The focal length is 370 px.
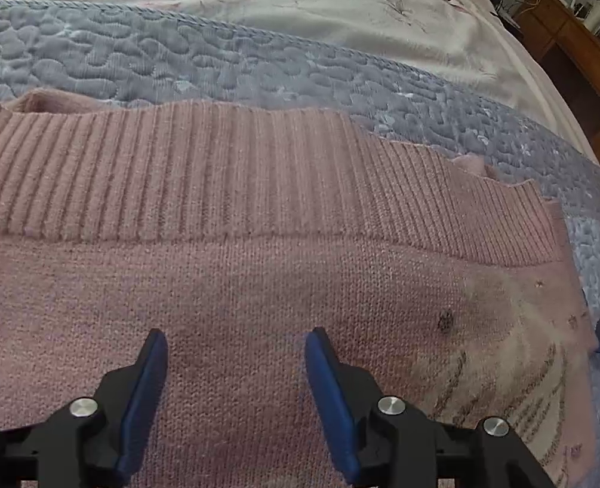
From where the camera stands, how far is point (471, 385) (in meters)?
0.178

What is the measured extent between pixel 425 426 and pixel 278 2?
1.340 ft

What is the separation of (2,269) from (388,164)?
0.197 m

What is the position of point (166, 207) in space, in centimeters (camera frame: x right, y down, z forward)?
(-5.5, -1.5, 14.4)

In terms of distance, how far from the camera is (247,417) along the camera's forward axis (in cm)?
12.8

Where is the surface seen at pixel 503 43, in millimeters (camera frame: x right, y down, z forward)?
(484, -440, 648)

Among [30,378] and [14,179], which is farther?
[14,179]

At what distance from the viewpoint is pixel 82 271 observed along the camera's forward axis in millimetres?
126

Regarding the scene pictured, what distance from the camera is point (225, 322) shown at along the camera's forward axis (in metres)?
0.134

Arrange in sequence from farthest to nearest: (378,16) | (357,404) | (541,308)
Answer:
(378,16) → (541,308) → (357,404)

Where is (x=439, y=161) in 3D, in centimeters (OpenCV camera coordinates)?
(9.4, -5.3, 22.7)

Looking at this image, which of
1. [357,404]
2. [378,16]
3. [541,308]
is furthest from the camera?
[378,16]

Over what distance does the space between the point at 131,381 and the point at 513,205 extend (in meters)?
0.303

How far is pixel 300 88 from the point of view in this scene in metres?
0.285

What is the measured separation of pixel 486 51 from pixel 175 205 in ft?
2.090

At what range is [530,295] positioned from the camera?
236 millimetres

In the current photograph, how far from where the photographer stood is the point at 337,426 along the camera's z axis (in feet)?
0.268

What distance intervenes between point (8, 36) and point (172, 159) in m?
0.196

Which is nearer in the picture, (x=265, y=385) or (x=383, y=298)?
(x=265, y=385)

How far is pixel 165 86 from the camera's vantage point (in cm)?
23.1

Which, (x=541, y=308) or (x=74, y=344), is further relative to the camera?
(x=541, y=308)

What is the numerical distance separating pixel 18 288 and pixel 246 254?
9.7 centimetres

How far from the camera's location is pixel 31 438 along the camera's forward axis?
5.8cm
